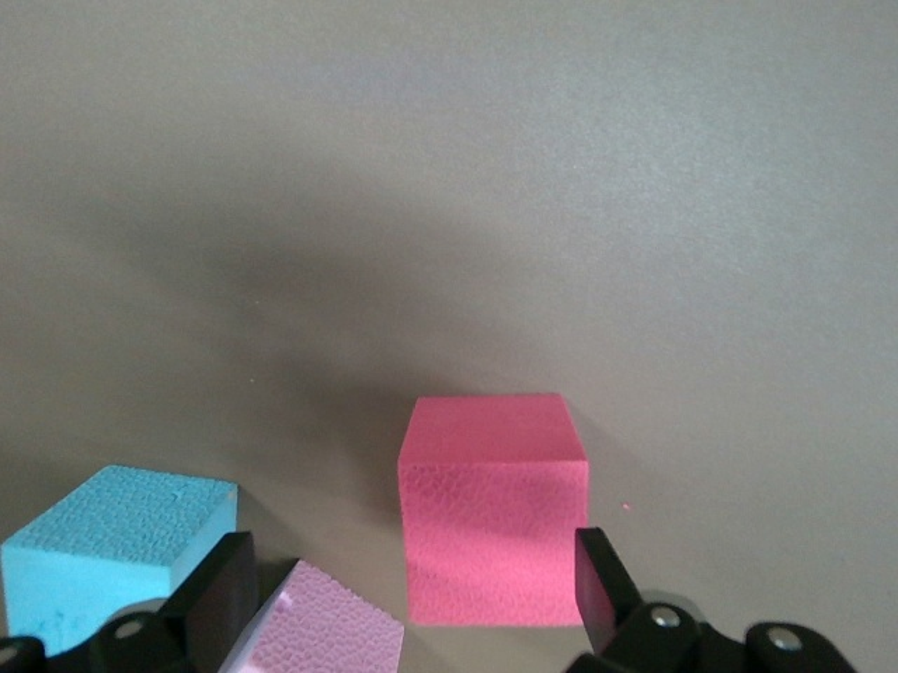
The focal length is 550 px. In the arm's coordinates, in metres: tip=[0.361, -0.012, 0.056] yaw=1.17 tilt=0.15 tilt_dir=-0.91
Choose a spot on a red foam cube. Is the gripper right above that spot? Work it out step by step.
Red foam cube: pixel (494, 468)
Going straight down, the gripper lands at: (419, 524)
Error right in the picture ≈ 0.023 m
Error up in the picture ≈ 0.020 m
Picture right, in the arm's axes = (cos(yaw), sin(yaw)) = (cos(1.17), sin(1.17)) = (0.390, 0.921)
Picture up, in the arm's axes = (-sin(yaw), cos(yaw)) = (-0.921, 0.390)
Move = error right × picture right + error up × picture up = 0.023 × (0.390, 0.921) + 0.020 × (-0.921, 0.390) = (-0.009, 0.029) m
New position = tip + move = (0.361, -0.012) + (-0.009, 0.029) = (0.352, 0.017) m
Distance to move = √((-0.009)² + 0.029²) = 0.030 m
Lined up (within 0.02 m)? 0.030 ≥ 0.02, so no
